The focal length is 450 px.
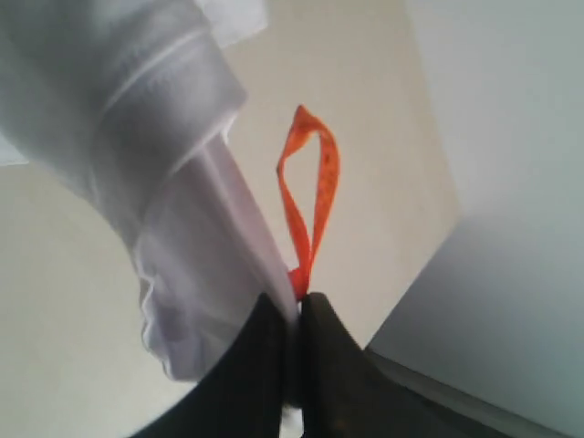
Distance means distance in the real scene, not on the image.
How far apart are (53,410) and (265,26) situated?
347mm

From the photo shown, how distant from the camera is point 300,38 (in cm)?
41.5

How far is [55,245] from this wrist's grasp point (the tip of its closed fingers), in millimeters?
260

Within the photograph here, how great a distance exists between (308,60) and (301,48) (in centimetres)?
1.4

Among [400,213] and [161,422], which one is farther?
[400,213]

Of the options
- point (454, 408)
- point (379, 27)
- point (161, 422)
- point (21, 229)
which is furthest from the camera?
point (454, 408)

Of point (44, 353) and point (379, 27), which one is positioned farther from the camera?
point (379, 27)

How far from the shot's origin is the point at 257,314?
102mm

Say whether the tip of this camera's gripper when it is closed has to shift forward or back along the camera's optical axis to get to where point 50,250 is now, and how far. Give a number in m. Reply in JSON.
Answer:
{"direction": "forward", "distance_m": 0.199}

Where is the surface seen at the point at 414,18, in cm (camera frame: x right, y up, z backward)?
(13.8, 20.3, -50.9)

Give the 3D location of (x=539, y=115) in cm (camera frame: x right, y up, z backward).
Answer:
(26.7, 9.1, -49.0)

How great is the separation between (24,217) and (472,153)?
0.503 meters

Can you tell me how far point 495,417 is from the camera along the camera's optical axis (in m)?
1.106

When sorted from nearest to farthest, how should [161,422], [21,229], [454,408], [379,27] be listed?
1. [161,422]
2. [21,229]
3. [379,27]
4. [454,408]

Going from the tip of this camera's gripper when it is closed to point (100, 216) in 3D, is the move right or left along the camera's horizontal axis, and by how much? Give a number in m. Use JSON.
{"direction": "left", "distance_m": 0.141}

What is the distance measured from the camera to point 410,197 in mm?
578

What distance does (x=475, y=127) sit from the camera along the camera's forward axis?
555 millimetres

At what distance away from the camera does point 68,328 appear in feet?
1.103

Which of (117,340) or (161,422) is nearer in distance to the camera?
(161,422)

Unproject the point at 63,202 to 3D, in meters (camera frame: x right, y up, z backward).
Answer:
(-0.160, -0.002, -0.318)

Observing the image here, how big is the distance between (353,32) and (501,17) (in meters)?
0.146

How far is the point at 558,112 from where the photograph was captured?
0.473 m

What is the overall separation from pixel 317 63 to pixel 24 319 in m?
0.323

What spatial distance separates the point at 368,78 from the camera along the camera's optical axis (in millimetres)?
483

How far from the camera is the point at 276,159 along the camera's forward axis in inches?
16.87

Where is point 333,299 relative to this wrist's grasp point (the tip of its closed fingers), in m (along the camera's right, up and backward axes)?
(0.049, -0.083, -0.397)

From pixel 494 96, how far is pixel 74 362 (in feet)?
1.611
